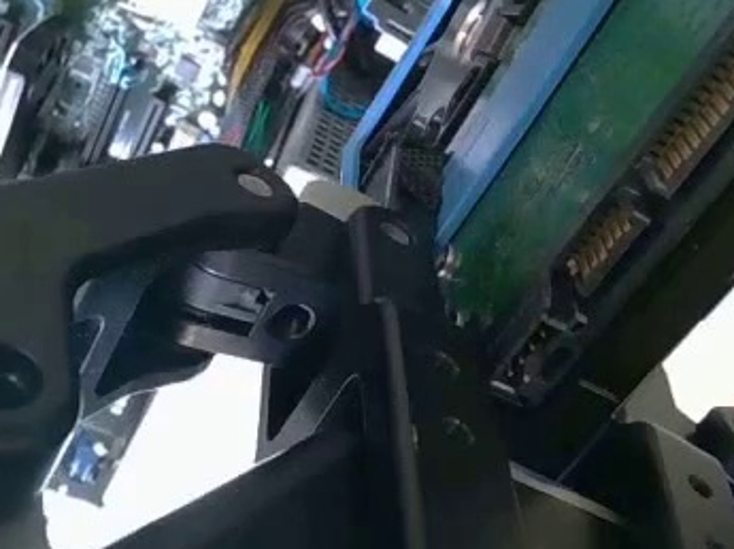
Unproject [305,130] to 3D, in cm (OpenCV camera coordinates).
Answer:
(-2.4, -5.7, 33.6)

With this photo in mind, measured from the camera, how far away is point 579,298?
104 mm

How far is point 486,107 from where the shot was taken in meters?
0.141

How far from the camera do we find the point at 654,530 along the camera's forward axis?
87mm

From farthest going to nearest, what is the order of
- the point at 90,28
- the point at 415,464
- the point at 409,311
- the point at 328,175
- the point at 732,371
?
1. the point at 732,371
2. the point at 90,28
3. the point at 328,175
4. the point at 409,311
5. the point at 415,464

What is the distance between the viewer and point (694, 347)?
0.544 m

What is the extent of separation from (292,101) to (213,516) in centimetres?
33.6

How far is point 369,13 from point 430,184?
0.189 metres

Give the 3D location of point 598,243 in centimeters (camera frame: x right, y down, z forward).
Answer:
(2.9, -0.4, 10.2)

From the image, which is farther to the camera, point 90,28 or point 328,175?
point 90,28

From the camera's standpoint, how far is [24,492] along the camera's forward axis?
2.68 inches

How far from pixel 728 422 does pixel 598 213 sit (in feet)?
0.120

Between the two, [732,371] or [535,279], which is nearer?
[535,279]

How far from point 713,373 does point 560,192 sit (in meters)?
0.500

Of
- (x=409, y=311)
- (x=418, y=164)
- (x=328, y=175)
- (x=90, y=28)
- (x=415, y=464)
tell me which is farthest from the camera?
(x=90, y=28)

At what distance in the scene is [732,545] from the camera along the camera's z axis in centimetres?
8.5

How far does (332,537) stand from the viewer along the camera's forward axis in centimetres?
7.4

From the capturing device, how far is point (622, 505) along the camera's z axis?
0.096 metres

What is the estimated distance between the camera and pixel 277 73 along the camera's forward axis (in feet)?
1.278

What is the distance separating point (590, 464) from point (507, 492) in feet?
0.113

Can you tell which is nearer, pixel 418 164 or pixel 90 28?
pixel 418 164

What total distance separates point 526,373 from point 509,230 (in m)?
0.021

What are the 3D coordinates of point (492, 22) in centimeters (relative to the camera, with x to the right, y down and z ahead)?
(2.3, -4.6, 15.2)
